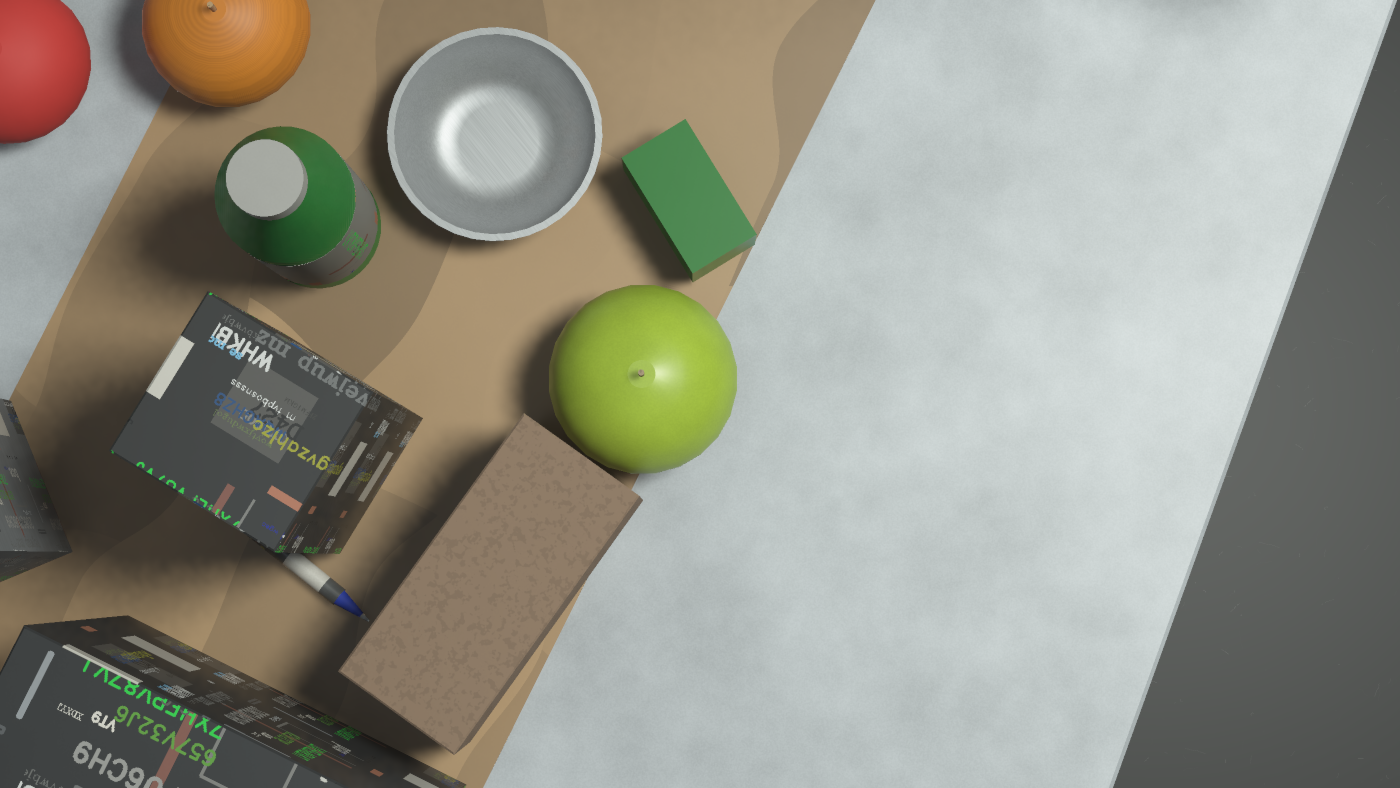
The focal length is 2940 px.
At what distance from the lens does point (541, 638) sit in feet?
4.102

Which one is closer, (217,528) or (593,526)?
(593,526)

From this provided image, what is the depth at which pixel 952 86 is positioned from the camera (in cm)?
130.5

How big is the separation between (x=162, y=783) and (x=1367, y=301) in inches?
46.17

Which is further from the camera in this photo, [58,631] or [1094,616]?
[1094,616]

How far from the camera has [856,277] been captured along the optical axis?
4.265 ft

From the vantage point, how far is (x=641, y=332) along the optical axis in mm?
1225

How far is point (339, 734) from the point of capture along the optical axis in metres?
1.237

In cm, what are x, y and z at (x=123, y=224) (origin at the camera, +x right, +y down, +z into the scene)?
(-25.5, -7.5, 130.0)

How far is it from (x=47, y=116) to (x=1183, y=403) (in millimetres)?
509

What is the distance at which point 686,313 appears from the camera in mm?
1237

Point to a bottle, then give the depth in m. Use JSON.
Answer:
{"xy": [297, 207], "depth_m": 1.147}

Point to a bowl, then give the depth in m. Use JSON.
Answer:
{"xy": [494, 134], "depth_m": 1.298}

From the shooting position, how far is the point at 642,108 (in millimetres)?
1303

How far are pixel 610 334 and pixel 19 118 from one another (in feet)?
0.885

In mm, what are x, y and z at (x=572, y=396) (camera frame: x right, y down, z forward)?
(-53, 1, 1233)

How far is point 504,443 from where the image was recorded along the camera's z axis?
1.205 meters

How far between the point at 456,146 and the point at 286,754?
0.322m

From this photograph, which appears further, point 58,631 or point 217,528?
point 217,528
